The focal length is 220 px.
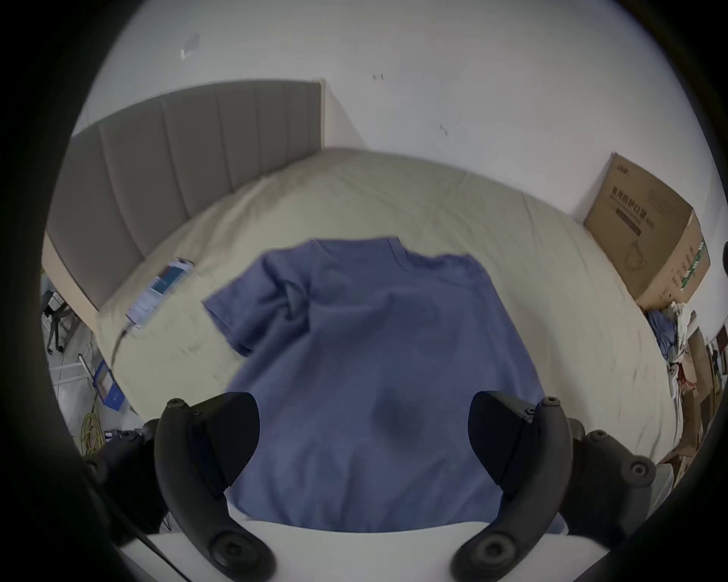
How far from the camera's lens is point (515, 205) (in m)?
0.61

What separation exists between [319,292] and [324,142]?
1.06m

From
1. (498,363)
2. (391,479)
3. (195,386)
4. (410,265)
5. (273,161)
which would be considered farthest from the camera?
(273,161)

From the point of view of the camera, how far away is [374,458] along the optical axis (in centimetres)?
15.0

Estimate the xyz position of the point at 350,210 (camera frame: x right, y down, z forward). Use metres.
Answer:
(-0.029, -0.174, 0.438)

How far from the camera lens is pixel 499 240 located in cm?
41.7

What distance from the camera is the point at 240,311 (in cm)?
23.3

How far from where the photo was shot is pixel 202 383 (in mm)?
179

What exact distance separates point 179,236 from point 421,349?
1.764 ft

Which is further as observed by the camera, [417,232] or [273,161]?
[273,161]

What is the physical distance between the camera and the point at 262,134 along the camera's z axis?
1.726ft

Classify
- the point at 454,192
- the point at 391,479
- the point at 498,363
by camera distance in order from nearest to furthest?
1. the point at 391,479
2. the point at 498,363
3. the point at 454,192

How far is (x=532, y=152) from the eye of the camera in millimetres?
663

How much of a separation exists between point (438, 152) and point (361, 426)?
109.4 centimetres

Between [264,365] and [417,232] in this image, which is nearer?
[264,365]

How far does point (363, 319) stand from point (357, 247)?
5.90 inches

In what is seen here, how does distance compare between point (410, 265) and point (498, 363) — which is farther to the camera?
point (410, 265)

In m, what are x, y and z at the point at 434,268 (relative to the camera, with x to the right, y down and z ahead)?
(0.110, -0.037, 0.326)

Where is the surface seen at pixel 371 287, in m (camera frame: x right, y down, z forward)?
(0.009, -0.005, 0.289)

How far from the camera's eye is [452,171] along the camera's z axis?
2.572 feet

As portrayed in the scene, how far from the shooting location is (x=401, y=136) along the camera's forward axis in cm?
84.3

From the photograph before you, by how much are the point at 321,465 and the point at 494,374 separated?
0.21 m

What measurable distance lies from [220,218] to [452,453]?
58.0cm
